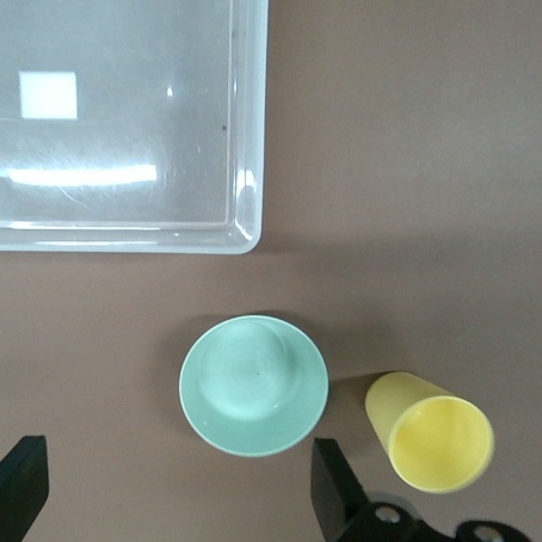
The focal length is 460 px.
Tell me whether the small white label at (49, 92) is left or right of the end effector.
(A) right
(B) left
B
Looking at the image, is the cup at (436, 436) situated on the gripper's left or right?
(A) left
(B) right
B
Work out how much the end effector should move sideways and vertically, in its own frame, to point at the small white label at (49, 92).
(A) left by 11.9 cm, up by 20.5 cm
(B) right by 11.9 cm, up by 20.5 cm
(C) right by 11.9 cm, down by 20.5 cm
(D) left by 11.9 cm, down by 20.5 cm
A
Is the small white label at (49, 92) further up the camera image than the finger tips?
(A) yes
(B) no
A
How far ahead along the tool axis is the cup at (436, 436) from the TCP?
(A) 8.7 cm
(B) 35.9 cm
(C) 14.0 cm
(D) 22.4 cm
D
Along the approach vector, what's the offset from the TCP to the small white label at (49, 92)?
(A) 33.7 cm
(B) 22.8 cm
B
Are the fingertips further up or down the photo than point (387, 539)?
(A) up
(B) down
A
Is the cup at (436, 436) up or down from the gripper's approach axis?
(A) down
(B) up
A
